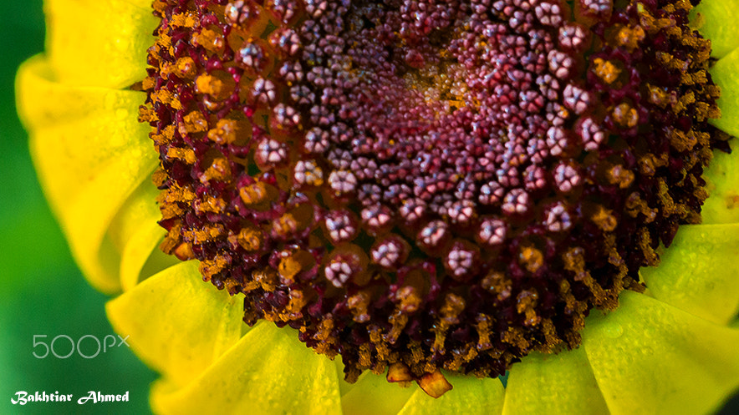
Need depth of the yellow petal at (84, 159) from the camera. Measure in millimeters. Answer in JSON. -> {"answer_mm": 53}
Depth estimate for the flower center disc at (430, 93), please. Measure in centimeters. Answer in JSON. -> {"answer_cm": 4.8}
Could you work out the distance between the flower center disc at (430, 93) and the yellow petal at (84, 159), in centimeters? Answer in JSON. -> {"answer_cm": 1.4}
